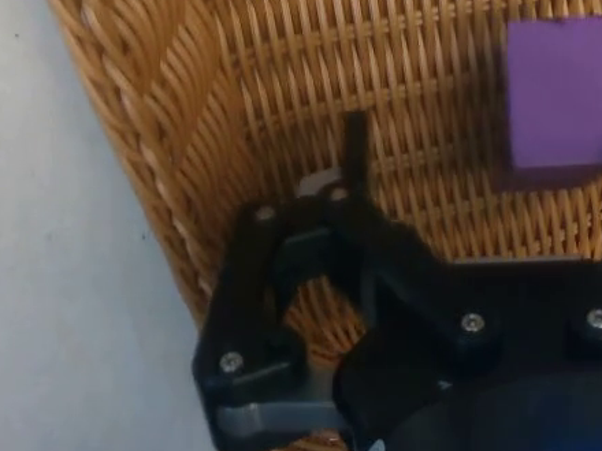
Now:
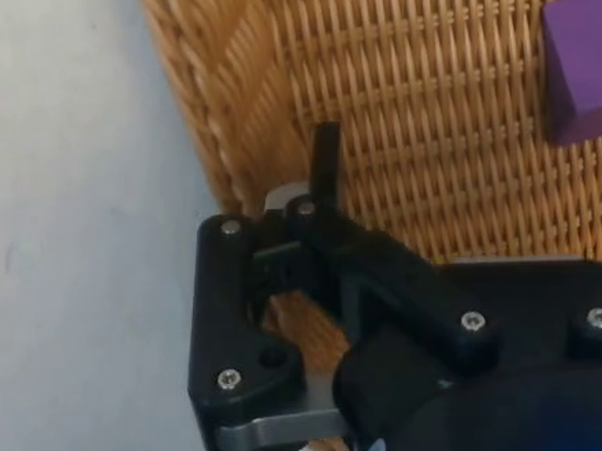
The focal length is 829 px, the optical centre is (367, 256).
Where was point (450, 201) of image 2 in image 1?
[423, 218]
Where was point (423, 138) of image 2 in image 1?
[391, 151]
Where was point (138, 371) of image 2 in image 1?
[89, 404]
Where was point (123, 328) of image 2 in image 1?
[70, 360]
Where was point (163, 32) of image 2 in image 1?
[82, 49]
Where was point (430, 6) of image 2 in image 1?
[395, 6]
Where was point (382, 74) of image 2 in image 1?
[343, 82]
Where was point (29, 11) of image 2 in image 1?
out of view
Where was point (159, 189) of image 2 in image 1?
[100, 211]
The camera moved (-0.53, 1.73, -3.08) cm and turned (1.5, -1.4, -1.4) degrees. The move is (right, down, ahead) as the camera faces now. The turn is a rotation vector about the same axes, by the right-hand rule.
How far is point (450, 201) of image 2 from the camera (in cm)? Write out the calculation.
Same point in image 1: (423, 218)
Lens distortion: small
Without the rotation = (423, 218) rotated by (-1.5, 1.4, 1.4) degrees = (444, 241)
Shift in y = 241 - 201 = 40 px
Pixels from centre = 241 - 256 = -15 px
Depth = (focal length · move down - pixels from centre · move ahead) / shift = (829 · 1.73 - (-15) · (-3.08)) / 40 = (1434.17 - 46.2) / 40 = 1387.97 / 40 = 34.7 cm
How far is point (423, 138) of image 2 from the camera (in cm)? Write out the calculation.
Same point in image 1: (391, 151)
Lens distortion: small
Without the rotation = (391, 151) rotated by (-1.5, 1.4, 1.4) degrees = (413, 174)
Shift in y = 174 - 138 = 36 px
Pixels from centre = 174 - 256 = -82 px
Depth = (focal length · move down - pixels from centre · move ahead) / shift = (829 · 1.73 - (-82) · (-3.08)) / 36 = (1434.17 - 252.56) / 36 = 1181.61 / 36 = 32.8 cm
